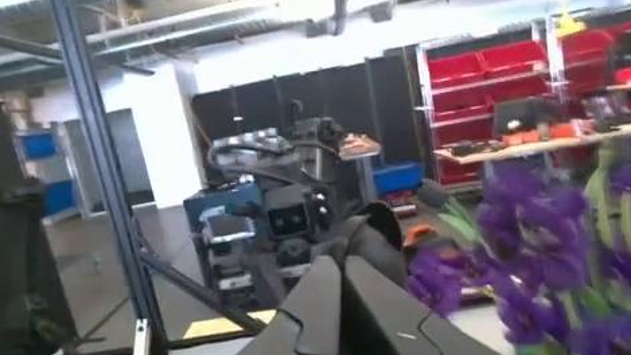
Report the point-to-point distance between the spot at pixel <367, 49> and the spot at pixel <289, 213>.
A. 4.74 metres
B. 3.37 metres
C. 2.40 metres
Answer: A
How far does the spot at pixel <58, 74> sit from the spot at pixel <65, 194>?
A. 0.51 metres
B. 1.36 metres
C. 0.83 metres
Answer: B
How far back from the lens is the spot at pixel <58, 74>?
A. 8.93 metres
B. 2.12 metres
C. 4.35 metres
D. 1.03 metres
Answer: C
The spot at pixel <65, 194> or the spot at pixel <215, 117>, which one's closer?
A. the spot at pixel <215, 117>
B. the spot at pixel <65, 194>
Answer: B
I'd like to know which is nearer the camera: the spot at pixel <289, 213> or the spot at pixel <367, 49>.
A. the spot at pixel <289, 213>
B. the spot at pixel <367, 49>
Answer: A
9 metres — is the spot at pixel <452, 57> closer than that to the camera?
A. No
B. Yes
Answer: B
